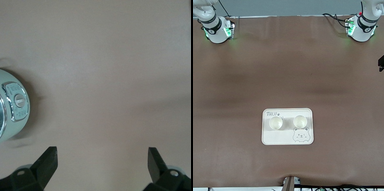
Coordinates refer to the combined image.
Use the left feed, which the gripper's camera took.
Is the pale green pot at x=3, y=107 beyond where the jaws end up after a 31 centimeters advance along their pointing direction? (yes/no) no
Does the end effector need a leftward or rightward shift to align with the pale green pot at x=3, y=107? left
